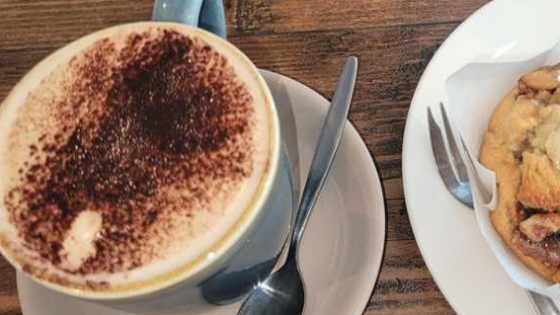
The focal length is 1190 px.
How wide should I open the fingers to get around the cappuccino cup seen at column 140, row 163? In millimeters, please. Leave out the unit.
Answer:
100
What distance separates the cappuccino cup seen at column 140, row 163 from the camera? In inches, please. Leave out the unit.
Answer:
15
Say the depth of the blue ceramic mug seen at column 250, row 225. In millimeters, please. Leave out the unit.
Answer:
381
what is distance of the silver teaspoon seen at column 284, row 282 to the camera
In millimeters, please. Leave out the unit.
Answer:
441
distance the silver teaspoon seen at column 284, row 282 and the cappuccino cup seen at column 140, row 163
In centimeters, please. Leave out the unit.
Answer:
9
